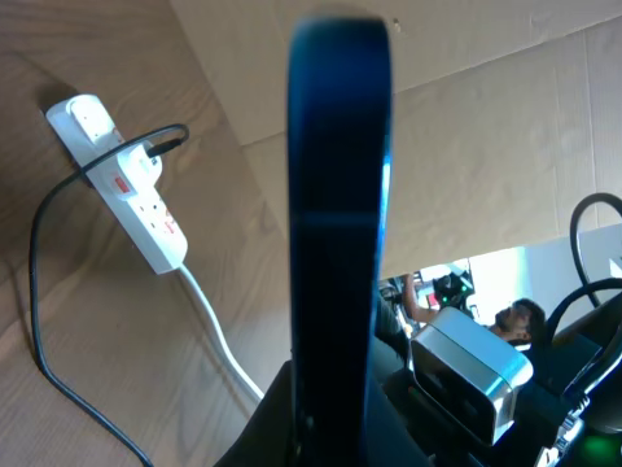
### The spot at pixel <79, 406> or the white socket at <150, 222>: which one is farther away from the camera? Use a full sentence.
Ranking the spot at pixel <79, 406> and the white socket at <150, 222> by depth, the farther comes out as the white socket at <150, 222>.

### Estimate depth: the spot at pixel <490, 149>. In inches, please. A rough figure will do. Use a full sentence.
The spot at pixel <490, 149> has a depth from the camera of 32 inches.

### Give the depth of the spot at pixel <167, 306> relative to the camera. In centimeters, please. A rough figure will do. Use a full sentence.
In this image, the depth of the spot at pixel <167, 306> is roughly 51 centimeters.

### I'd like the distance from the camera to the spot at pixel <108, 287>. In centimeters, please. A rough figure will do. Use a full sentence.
The spot at pixel <108, 287> appears at a camera distance of 43 centimeters.

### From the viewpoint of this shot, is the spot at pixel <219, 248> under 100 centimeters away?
Yep

